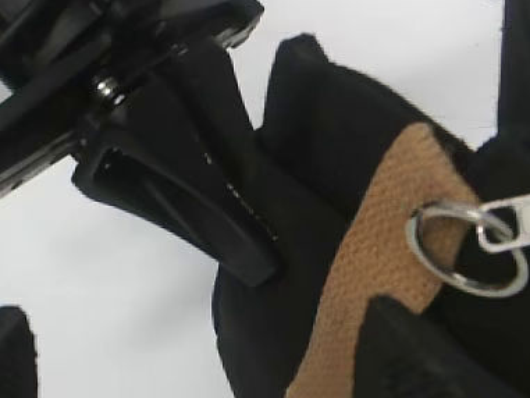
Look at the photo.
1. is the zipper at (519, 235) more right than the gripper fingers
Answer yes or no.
yes
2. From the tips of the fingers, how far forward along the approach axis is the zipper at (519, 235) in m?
Something like 0.016 m.
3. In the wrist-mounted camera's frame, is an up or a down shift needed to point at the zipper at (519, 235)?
Up from the camera's view.
